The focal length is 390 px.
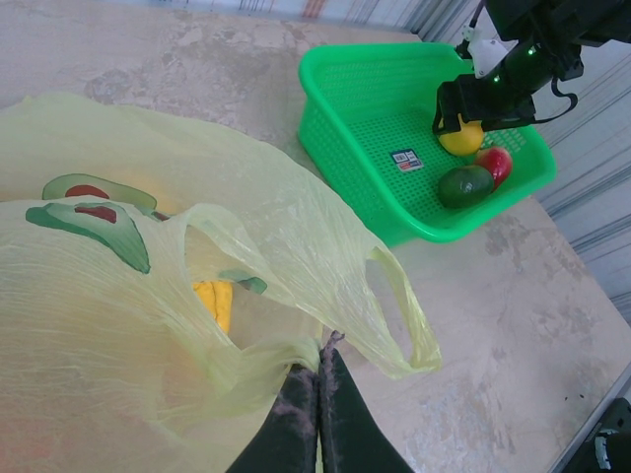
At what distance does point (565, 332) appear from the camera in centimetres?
53.9

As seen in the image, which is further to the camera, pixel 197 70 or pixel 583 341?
pixel 583 341

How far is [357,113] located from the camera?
55.4 cm

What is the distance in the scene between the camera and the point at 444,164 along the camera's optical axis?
0.600 metres

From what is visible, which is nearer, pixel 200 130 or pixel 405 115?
pixel 200 130

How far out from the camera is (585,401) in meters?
0.489

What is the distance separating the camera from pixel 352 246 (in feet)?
0.976

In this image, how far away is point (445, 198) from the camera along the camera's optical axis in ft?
1.753

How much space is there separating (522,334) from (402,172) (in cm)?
26.7

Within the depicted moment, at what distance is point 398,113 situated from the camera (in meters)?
0.612

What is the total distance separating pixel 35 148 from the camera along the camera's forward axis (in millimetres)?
254

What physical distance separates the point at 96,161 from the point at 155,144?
0.040 meters

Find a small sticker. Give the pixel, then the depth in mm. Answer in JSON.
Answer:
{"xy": [405, 159], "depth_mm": 563}

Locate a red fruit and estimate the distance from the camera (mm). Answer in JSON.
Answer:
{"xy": [500, 164], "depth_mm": 558}

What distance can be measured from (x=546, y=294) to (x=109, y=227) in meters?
0.605

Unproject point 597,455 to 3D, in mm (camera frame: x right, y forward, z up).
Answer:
(328, 437, -254)

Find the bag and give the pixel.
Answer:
[148,276]

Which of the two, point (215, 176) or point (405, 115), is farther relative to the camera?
point (405, 115)

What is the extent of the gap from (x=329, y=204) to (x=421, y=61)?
0.375 m

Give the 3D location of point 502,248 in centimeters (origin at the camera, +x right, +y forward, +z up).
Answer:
(28.4, 57.0, -2.2)
